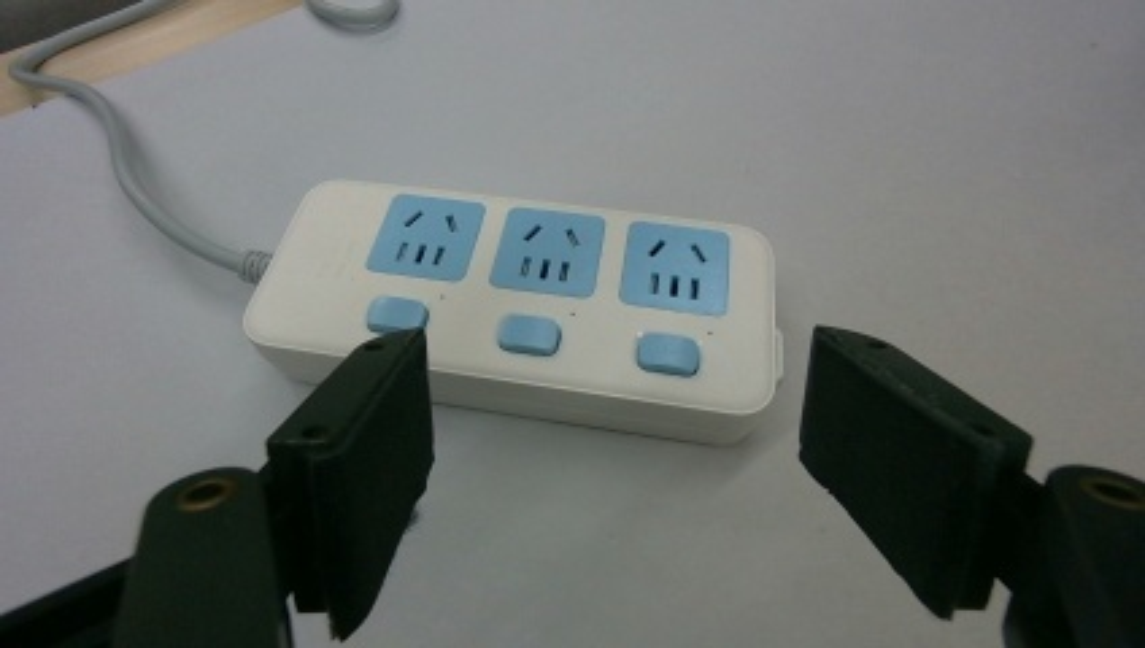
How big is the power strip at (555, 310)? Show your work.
Actual size ≈ 16.6 cm
Edges: (268, 269), (778, 342)
Apparent size = sqrt((778 - 268)^2 + (342 - 269)^2) = 515 px
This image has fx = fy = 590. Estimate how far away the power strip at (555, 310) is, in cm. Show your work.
Distance = focal length * actual size / apparent size = 590 * 16.6 / 515 = 19.0 cm
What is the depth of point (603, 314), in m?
0.183
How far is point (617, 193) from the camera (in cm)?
25.0
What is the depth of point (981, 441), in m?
0.067
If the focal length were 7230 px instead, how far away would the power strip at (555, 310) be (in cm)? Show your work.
Distance = focal length * actual size / apparent size = 7230 * 16.6 / 515 = 233.0 cm
